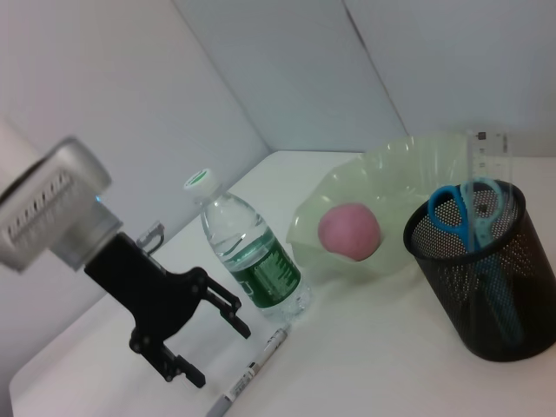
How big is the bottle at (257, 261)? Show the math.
Actual size ~ 18.0 cm
Opposite edges: (193, 175), (298, 315)
Size in the image = sqrt((298 - 193)**2 + (315 - 175)**2) = 175 px
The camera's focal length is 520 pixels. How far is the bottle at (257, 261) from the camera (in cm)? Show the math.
Distance from the camera = focal length * actual size / size in the image = 520 * 18.0 / 175 = 53.5 cm
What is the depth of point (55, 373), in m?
0.748
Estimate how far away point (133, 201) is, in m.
0.905
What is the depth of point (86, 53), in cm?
83.8
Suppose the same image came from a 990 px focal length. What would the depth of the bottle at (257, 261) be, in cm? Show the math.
Distance from the camera = focal length * actual size / size in the image = 990 * 18.0 / 175 = 101.8 cm
